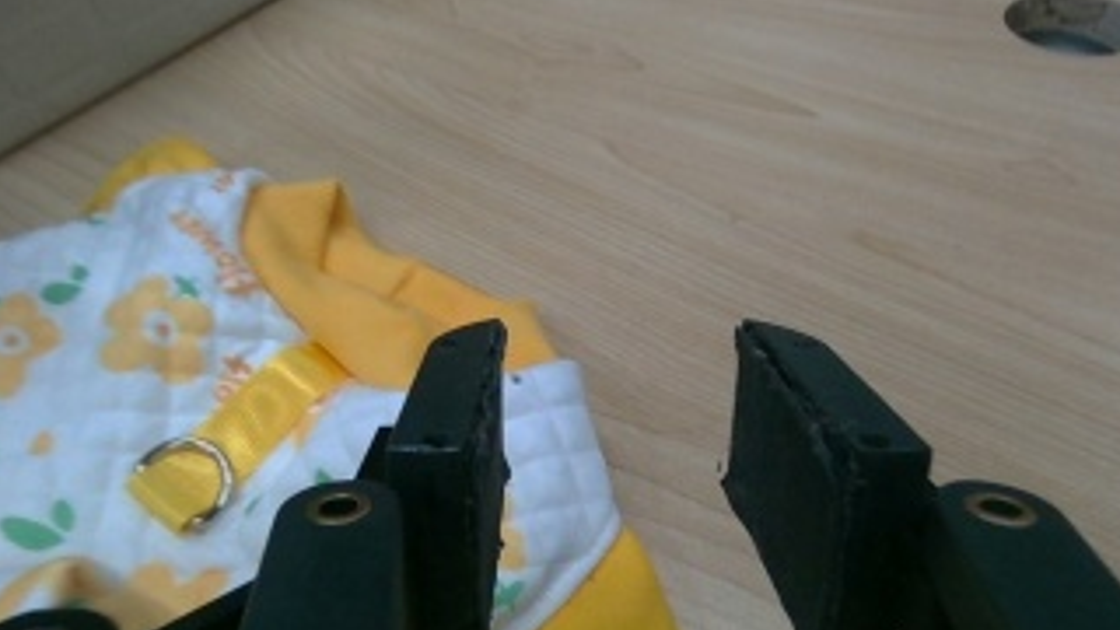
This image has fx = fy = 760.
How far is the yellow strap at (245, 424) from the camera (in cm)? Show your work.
Actual span: about 5.5 cm
Endpoints: (153, 510), (325, 351)
Span in pixels = sqrt((325 - 153)^2 + (510 - 351)^2) = 234 px
Distance = focal length * actual span / span in pixels = 760 * 5.5 / 234 = 17.9 cm
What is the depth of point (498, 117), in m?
0.289
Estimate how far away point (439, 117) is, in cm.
29.3
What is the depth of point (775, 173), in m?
0.253
